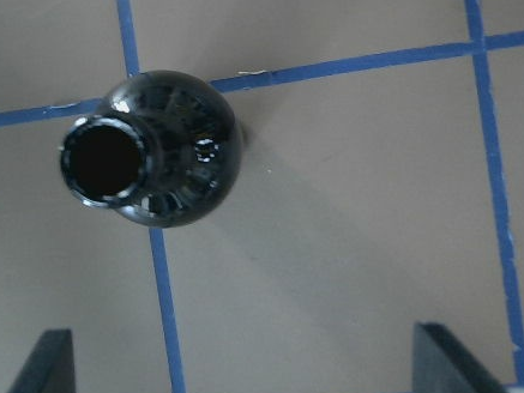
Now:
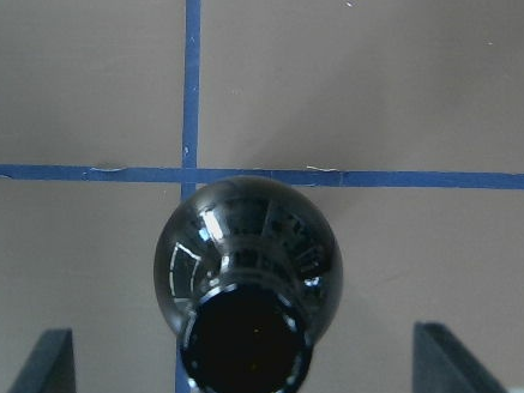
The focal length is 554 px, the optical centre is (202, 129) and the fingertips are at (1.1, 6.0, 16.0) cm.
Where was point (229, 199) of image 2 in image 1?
[141, 87]
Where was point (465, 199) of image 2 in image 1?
[383, 77]
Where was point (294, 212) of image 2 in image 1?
[196, 96]
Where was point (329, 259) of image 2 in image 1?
[227, 131]
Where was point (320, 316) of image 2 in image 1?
[224, 175]
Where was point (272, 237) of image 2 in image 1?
[175, 114]
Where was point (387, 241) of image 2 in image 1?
[319, 126]
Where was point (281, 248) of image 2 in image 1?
[179, 123]
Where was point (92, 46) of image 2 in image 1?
out of view
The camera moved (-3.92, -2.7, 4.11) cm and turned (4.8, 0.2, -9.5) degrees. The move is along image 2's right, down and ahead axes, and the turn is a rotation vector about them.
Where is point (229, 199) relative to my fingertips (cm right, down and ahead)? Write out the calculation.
In image 1: (141, 87)
Lens distortion: small
Corrected for the turn = (141, 87) rotated by (-4.8, -0.2, 9.5) degrees = (143, 124)
Parallax in x = 143 - 229 = -86 px
Pixels from centre = 143 - 202 = -59 px
Depth = (focal length * move right - pixels from centre * move ahead) / parallax = (554 * (-3.92) - (-59) * 4.11) / (-86) = (-2171.68 - (-242.49)) / (-86) = -1929.19 / (-86) = 22.4 cm
Right of the camera = (x - centre x) * depth / focal length = (229 - 202) * 22.4 / 554 = 1.1 cm
Down from the camera = (y - centre y) * depth / focal length = (199 - 129) * 22.4 / 554 = 2.8 cm
From the fingertips = (right, down, depth) - fingertips = (1.1, 2.8, 22.4) - (1.1, 6.0, 16.0) = (0.0, -3.2, 6.4) cm
Would the fingertips close on that exact spot? no
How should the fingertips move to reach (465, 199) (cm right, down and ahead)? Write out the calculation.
In image 1: (383, 77)
Lens distortion: small
Corrected for the turn = (383, 77) rotated by (-4.8, -0.2, 9.5) degrees = (383, 154)
Parallax in x = 383 - 465 = -82 px
Pixels from centre = 383 - 202 = 181 px
Depth = (focal length * move right - pixels from centre * move ahead) / parallax = (554 * (-3.92) - 181 * 4.11) / (-82) = (-2171.68 - 743.91) / (-82) = -2915.59 / (-82) = 35.6 cm
Right of the camera = (x - centre x) * depth / focal length = (465 - 202) * 35.6 / 554 = 16.9 cm
Down from the camera = (y - centre y) * depth / focal length = (199 - 129) * 35.6 / 554 = 4.5 cm
From the fingertips = (right, down, depth) - fingertips = (16.9, 4.5, 35.6) - (1.1, 6.0, 16.0) = (15.8, -1.5, 19.6) cm
Would the fingertips close on that exact spot? no
